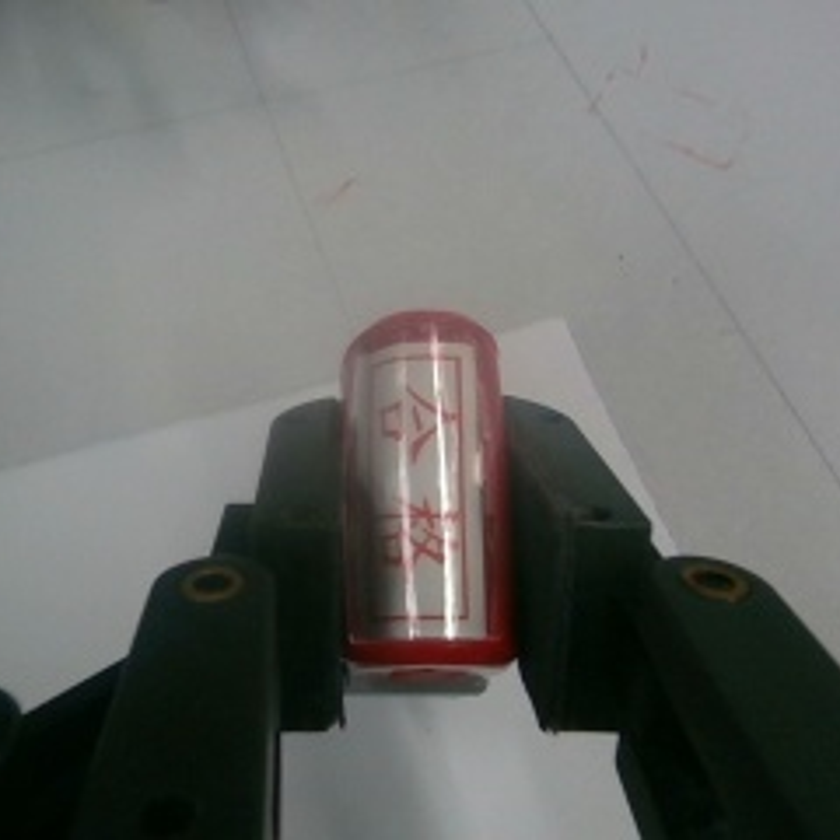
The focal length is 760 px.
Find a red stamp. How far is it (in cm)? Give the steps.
Position in the image: (421, 488)
Opposite edges: (420, 312), (431, 665)
Apparent size = sqrt((431 - 420)**2 + (665 - 312)**2) = 353 px
True size ~ 4.2 cm
Depth = focal length * true size / apparent size = 760 * 4.2 / 353 = 9.0 cm
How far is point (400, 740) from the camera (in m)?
0.142
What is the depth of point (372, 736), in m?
0.142
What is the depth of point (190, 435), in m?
0.171
